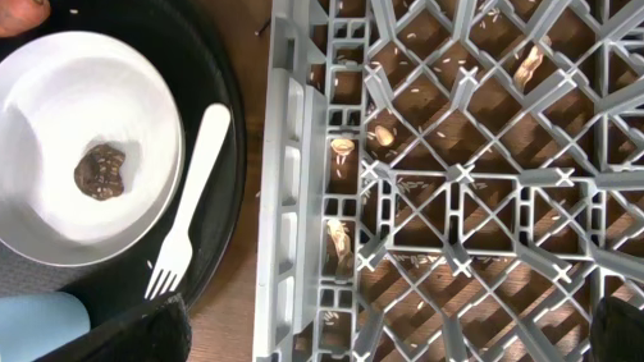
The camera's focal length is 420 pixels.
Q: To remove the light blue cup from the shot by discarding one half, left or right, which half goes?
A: Left
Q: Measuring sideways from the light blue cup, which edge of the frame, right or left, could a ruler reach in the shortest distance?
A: Left
